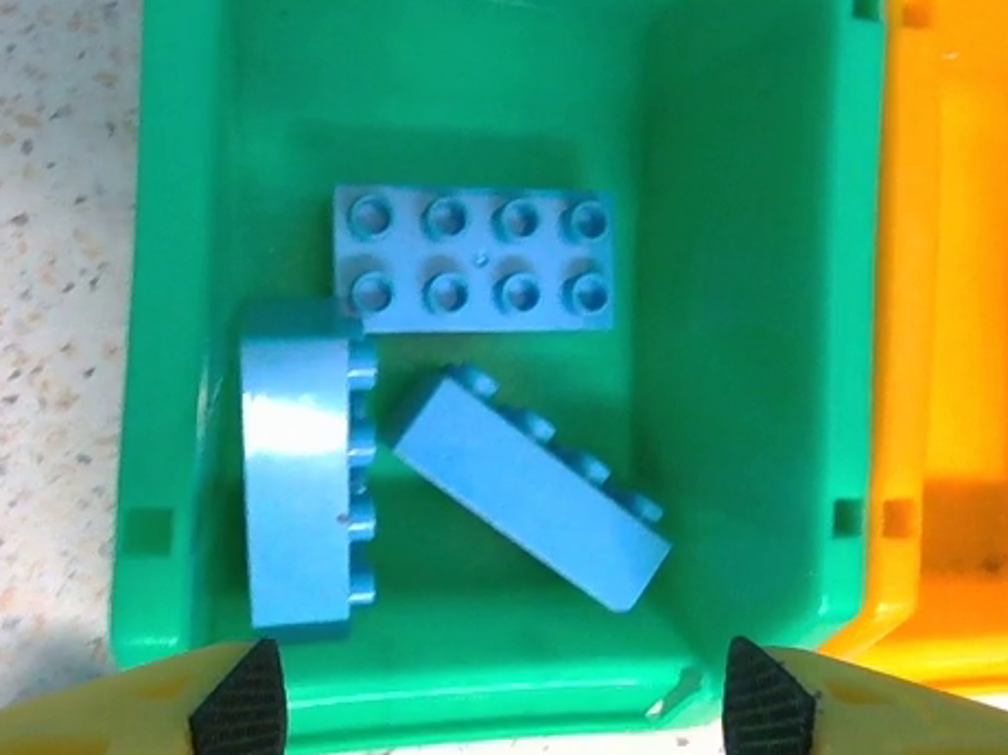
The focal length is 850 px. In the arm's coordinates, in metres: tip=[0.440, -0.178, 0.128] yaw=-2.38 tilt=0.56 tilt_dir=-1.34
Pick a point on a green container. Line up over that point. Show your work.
Green container: pixel (648, 27)
Spot straight below the gripper: (365, 526)
Error right in the image ≈ 0.068 m
Error up in the image ≈ 0.120 m
Image right, in the arm's axes = (cos(yaw), sin(yaw)) = (cos(-2.38), sin(-2.38)) = (-0.724, -0.690)
Image up, in the arm's axes = (-sin(yaw), cos(yaw)) = (0.690, -0.724)
Move = error right · image right + error up · image up = 0.068 · (-0.724, -0.690) + 0.120 · (0.690, -0.724) = (0.034, -0.134) m
Goal = tip + move = (0.440, -0.178) + (0.034, -0.134) = (0.474, -0.312) m
Length of the move = √(0.034² + (-0.134)²) = 0.138 m
Lined up already (within 0.02 m)? 0.138 ≥ 0.02, so no
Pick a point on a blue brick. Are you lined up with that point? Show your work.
Blue brick: pixel (307, 355)
Spot straight below the gripper: (365, 526)
Error right in the image ≈ -0.017 m
Error up in the image ≈ 0.038 m
Image right, in the arm's axes = (cos(yaw), sin(yaw)) = (cos(-2.38), sin(-2.38)) = (-0.724, -0.690)
Image up, in the arm's axes = (-sin(yaw), cos(yaw)) = (0.690, -0.724)
Move = error right · image right + error up · image up = -0.017 · (-0.724, -0.690) + 0.038 · (0.690, -0.724) = (0.039, -0.016) m
Goal = tip + move = (0.440, -0.178) + (0.039, -0.016) = (0.479, -0.194) m
Length of the move = √(0.039² + (-0.016)²) = 0.042 m
Lined up (within 0.02 m)? 0.042 ≥ 0.02, so no
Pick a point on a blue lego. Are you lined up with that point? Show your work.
Blue lego: pixel (490, 454)
Spot straight below the gripper: (365, 526)
Error right in the image ≈ 0.021 m
Error up in the image ≈ 0.019 m
Image right, in the arm's axes = (cos(yaw), sin(yaw)) = (cos(-2.38), sin(-2.38)) = (-0.724, -0.690)
Image up, in the arm's axes = (-sin(yaw), cos(yaw)) = (0.690, -0.724)
Move = error right · image right + error up · image up = 0.021 · (-0.724, -0.690) + 0.019 · (0.690, -0.724) = (-0.002, -0.028) m
Goal = tip + move = (0.440, -0.178) + (-0.002, -0.028) = (0.438, -0.206) m
Length of the move = √((-0.002)² + (-0.028)²) = 0.028 m
Lined up (within 0.02 m)? 0.028 ≥ 0.02, so no
